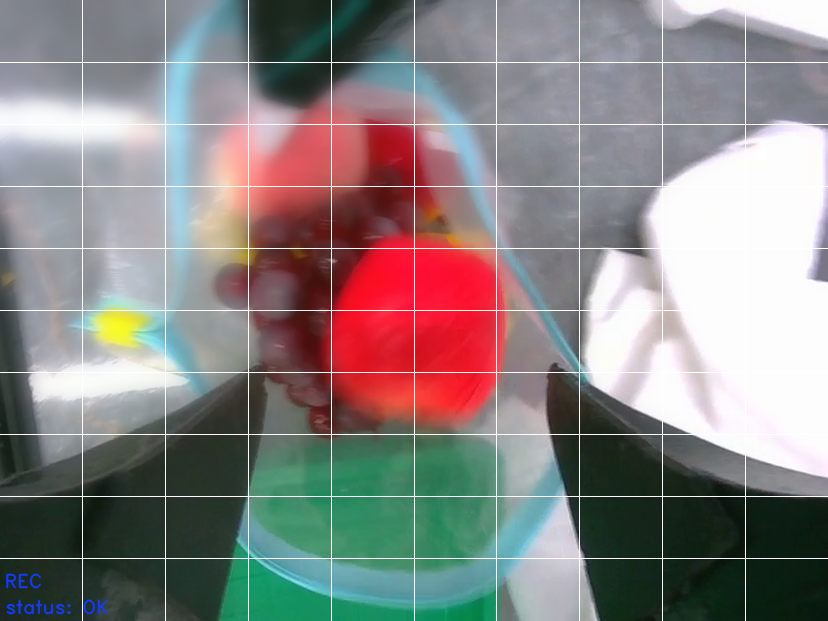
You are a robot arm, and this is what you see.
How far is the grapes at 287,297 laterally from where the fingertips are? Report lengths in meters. 0.044 meters left.
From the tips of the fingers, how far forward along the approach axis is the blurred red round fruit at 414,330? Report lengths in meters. Close to 0.019 meters.
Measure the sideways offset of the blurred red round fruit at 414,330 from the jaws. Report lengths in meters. 0.003 meters right, approximately.
